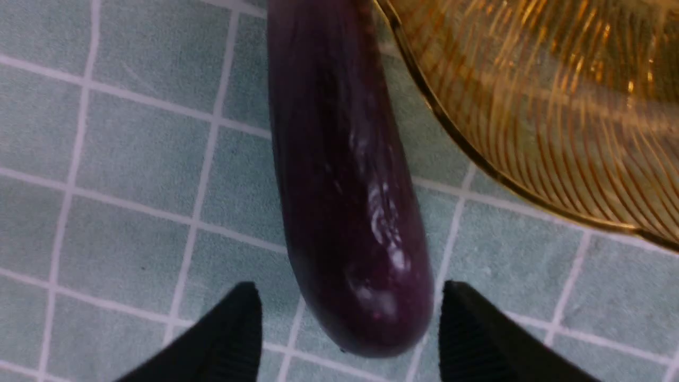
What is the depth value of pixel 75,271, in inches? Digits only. 7.3
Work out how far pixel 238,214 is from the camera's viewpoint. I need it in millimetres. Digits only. 179
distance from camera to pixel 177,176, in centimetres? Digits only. 17.8
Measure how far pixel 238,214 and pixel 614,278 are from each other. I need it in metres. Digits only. 0.141
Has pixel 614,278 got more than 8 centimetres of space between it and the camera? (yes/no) yes
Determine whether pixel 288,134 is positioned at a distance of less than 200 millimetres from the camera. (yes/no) yes
